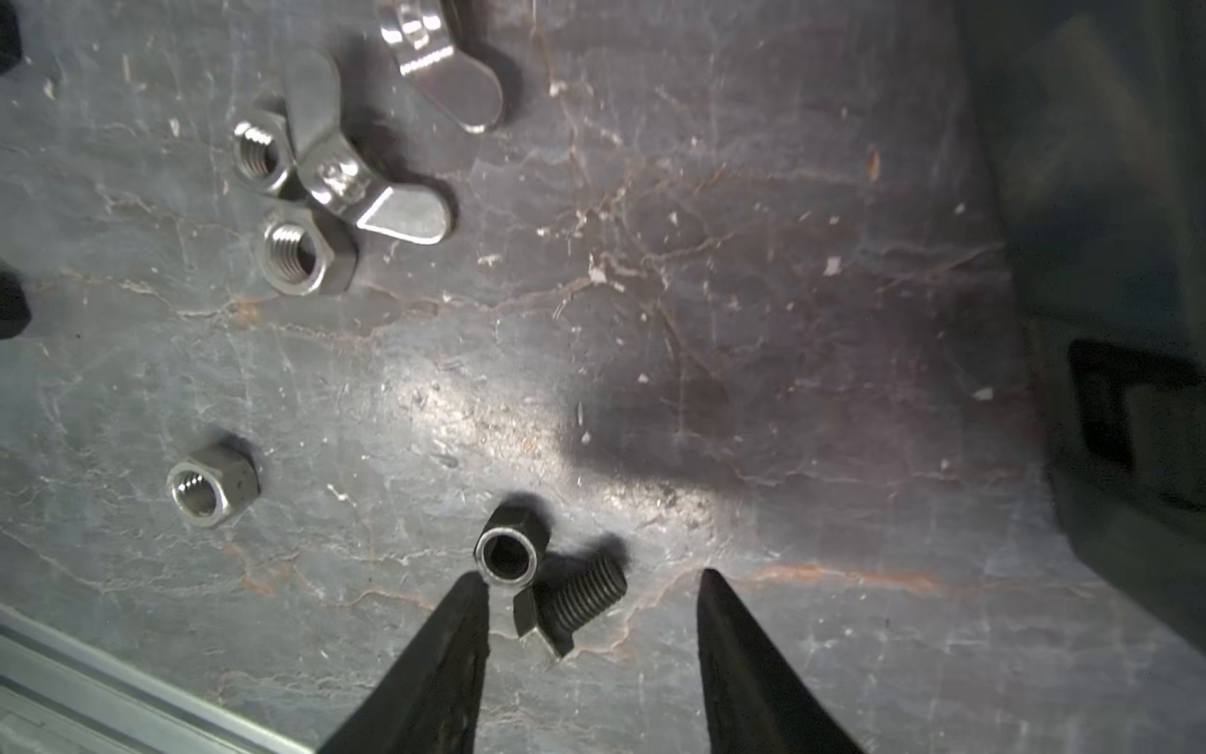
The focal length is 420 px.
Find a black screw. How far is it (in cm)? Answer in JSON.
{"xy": [597, 587], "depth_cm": 13.0}
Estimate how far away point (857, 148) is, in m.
0.108
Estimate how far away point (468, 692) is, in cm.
8.2
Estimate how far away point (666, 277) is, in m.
0.121
